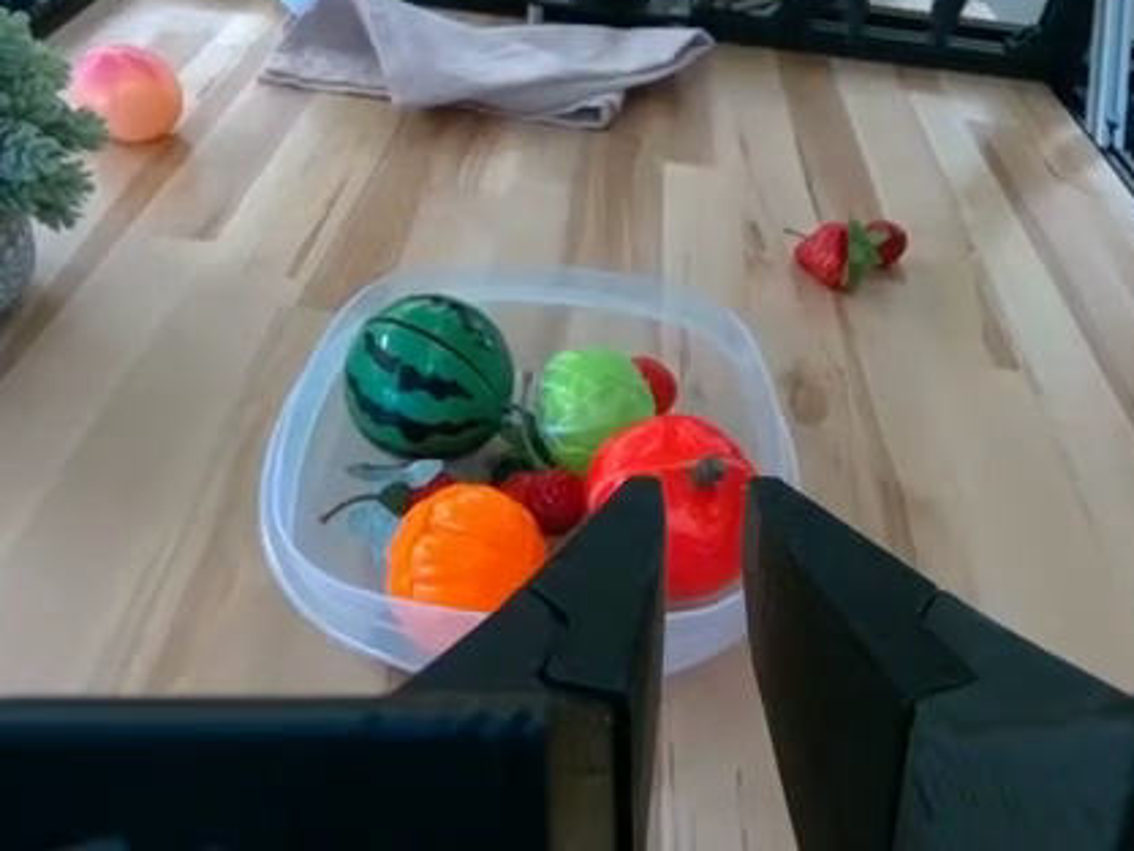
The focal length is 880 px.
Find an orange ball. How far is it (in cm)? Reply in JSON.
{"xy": [466, 547], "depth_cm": 25.7}
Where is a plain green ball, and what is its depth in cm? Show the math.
Position in the image: (596, 403)
Edges: (539, 433), (632, 362)
Size in the image = √((632 - 539)² + (433 - 362)²) = 117 px
Actual size ≈ 4.3 cm
Distance = focal length × actual size / size in the image = 880 × 4.3 / 117 = 32.3 cm
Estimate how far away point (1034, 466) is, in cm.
38.3
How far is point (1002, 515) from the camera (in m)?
0.36
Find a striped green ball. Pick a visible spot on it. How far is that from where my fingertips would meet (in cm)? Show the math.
Where the fingertips would meet: at (719, 524), depth ≈ 11.0 cm
Striped green ball: at (428, 381), depth ≈ 30.5 cm
Forward = object depth - fingertip depth = 30.5 - 11.0 = 19.5 cm
Right of the fingertips ≈ -8.3 cm
Down from the fingertips ≈ -1.5 cm
Straight-line distance = √(forward² + right² + down²) = √(19.5² + (-8.3)² + (-1.5)²) = 21.2 cm
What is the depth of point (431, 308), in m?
0.32
